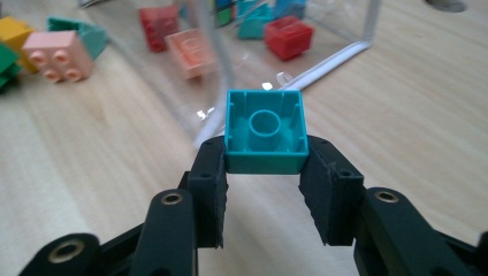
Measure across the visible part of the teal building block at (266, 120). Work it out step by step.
Actual span: about 3.0 cm
Edge pixels: (265, 172), (267, 91)
Apparent span = sqrt((267 - 265)^2 + (172 - 91)^2) = 81 px
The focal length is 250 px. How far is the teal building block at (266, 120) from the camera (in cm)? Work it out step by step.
Distance = focal length * actual span / apparent span = 250 * 3.0 / 81 = 9.3 cm
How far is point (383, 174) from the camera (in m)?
0.164
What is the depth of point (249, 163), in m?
0.090
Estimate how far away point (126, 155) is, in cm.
16.7
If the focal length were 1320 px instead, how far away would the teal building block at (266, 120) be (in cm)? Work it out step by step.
Distance = focal length * actual span / apparent span = 1320 * 3.0 / 81 = 48.9 cm
